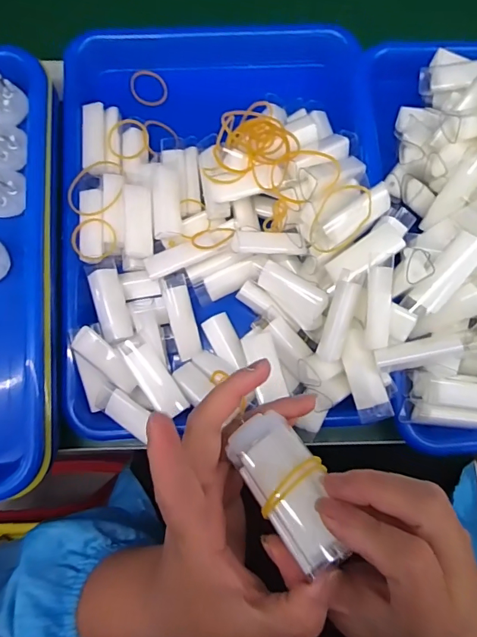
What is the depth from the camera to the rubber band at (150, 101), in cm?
38.6
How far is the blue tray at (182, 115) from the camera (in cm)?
33.8
